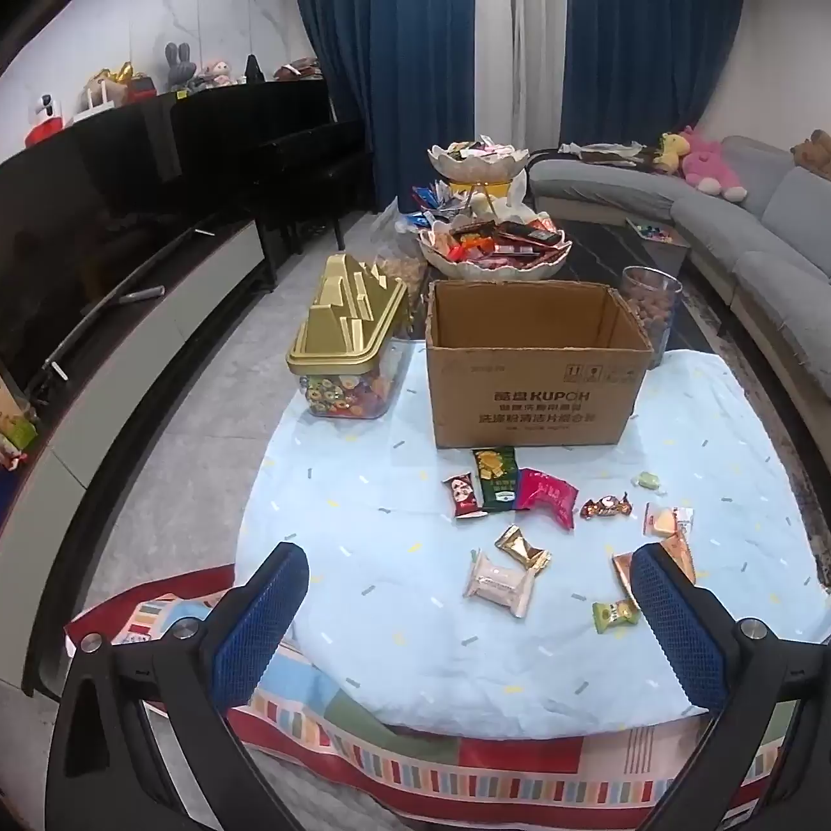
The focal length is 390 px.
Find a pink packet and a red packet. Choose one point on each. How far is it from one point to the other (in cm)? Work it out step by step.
Pink packet: pixel (548, 497), depth ~ 40.0 cm
Red packet: pixel (462, 497), depth ~ 41.6 cm
Gap across the image ~ 8.9 cm
Depth gap = 41.6 - 40.0 = 1.6 cm
Straight-line distance = sqrt(gap across the image**2 + depth gap**2) = sqrt(8.9**2 + 1.6**2) = 9.0 cm
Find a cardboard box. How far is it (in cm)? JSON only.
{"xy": [532, 378], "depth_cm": 39.3}
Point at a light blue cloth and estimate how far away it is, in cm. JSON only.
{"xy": [358, 460], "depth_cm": 47.1}
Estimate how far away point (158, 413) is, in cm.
107.8
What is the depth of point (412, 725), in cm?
28.0
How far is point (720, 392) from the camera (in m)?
0.54
